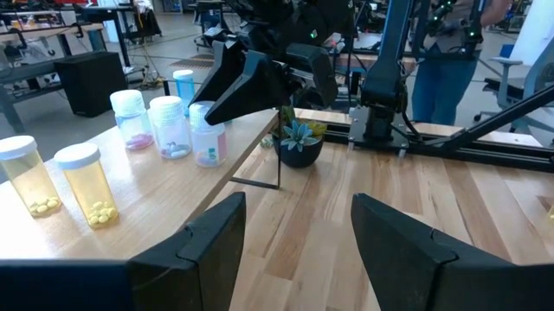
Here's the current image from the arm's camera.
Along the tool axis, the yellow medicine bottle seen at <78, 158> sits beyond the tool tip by 8.1 cm.
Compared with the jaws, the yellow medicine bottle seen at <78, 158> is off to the left.
